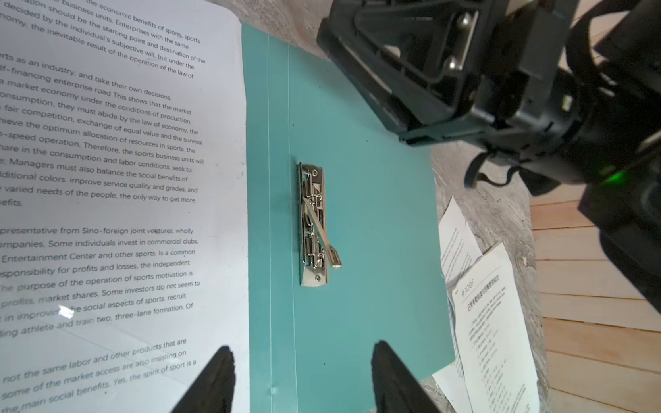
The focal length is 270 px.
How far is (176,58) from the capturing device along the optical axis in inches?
6.86

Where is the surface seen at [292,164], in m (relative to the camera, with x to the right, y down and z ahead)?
(-0.034, -0.034, 0.228)

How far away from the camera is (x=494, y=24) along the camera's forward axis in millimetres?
143

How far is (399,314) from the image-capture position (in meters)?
0.298

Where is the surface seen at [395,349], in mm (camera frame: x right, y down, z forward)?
(66, 139, 286)

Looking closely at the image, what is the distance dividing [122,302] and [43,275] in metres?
0.038

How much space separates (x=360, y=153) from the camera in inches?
11.35

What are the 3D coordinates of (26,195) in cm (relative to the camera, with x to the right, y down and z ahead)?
(-15.3, -0.5, 11.8)

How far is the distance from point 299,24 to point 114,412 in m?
0.309

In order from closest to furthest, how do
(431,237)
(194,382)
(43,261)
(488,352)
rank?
(194,382) < (43,261) < (431,237) < (488,352)

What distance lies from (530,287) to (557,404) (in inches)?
9.73

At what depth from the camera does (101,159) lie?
140 millimetres

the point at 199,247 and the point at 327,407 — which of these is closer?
the point at 199,247

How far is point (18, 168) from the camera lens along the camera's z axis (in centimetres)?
11.7

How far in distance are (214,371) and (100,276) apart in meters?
0.109

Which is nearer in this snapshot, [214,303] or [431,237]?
[214,303]

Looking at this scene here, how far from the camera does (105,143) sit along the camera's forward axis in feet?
0.467

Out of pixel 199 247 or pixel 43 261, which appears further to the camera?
pixel 199 247

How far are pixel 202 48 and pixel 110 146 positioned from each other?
9.4 centimetres

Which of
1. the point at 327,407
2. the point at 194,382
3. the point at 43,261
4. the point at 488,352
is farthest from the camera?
the point at 488,352

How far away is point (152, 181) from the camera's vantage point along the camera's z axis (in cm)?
15.5

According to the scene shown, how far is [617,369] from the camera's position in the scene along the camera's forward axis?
1.875ft

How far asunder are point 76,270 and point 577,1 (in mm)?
270
